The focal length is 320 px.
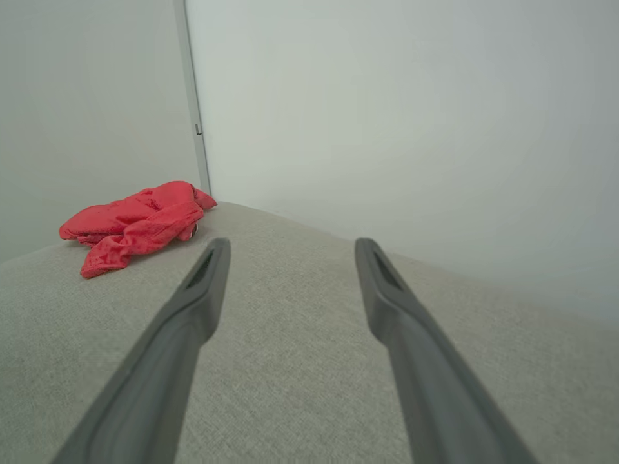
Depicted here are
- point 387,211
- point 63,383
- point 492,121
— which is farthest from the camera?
point 387,211

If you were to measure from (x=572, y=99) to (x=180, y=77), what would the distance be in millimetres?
842

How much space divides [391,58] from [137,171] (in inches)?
26.31

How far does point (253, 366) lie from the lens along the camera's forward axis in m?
0.240

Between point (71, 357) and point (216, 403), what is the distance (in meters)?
0.139

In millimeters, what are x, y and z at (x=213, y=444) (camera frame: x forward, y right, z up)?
(188, -59, -131)

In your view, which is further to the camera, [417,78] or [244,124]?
[244,124]

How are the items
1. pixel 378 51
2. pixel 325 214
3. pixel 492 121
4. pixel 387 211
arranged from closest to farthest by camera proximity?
pixel 492 121 < pixel 378 51 < pixel 387 211 < pixel 325 214

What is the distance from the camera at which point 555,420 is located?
20.8cm

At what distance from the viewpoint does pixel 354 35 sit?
55.1cm

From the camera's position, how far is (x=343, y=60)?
0.579 meters

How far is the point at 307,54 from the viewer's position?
2.035ft

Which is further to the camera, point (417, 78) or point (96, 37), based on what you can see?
point (96, 37)

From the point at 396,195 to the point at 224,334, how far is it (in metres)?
0.435

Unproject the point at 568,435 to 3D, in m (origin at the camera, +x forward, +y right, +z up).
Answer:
(0.198, 0.162, -0.128)

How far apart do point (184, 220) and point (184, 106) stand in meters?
0.586

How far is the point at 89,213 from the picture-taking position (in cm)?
43.5

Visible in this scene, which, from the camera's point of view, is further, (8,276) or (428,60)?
(428,60)

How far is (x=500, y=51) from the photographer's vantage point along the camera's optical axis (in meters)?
0.436

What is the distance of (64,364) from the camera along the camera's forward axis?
240 millimetres

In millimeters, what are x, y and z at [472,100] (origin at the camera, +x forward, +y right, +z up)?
(475, 243, 196)

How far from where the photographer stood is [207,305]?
0.271 ft

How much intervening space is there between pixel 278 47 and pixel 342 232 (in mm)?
421
